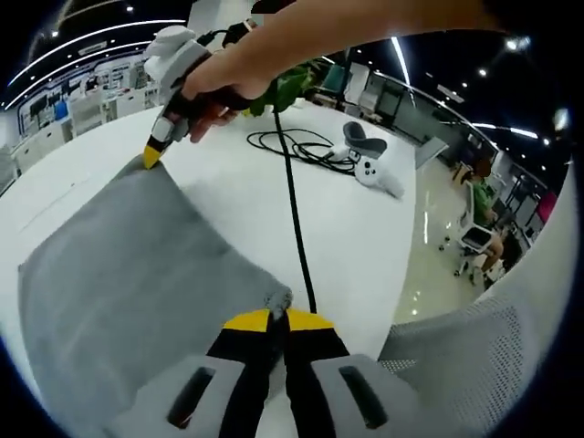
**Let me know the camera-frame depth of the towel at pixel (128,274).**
Around 5.6 in.

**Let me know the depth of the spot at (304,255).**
Around 9.4 in.

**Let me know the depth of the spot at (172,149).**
Around 15.2 in.

